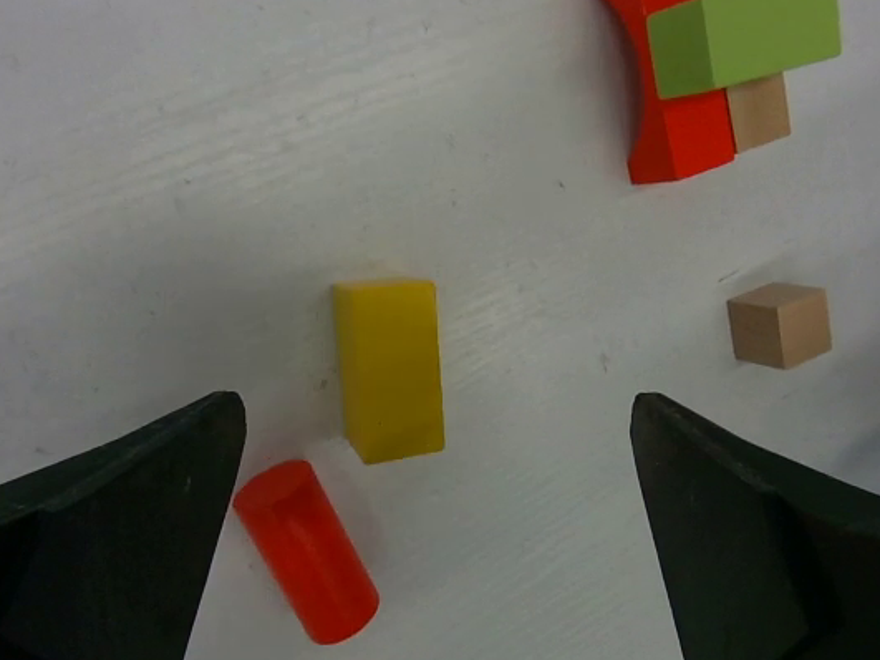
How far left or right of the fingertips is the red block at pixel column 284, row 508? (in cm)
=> Should be 4.4 cm left.
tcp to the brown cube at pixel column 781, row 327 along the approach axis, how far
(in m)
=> Close to 0.085 m.
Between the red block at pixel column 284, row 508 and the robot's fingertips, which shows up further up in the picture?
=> In the picture, the robot's fingertips appear further up.
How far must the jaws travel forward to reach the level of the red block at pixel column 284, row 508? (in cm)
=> That'd be 0.5 cm.
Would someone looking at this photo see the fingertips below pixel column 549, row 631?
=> No.
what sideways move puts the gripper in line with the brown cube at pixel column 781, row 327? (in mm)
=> Approximately 130 mm right.
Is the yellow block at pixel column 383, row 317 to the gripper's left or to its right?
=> Left, judging by the image.
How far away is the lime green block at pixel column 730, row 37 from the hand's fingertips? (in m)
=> Approximately 0.146 m.
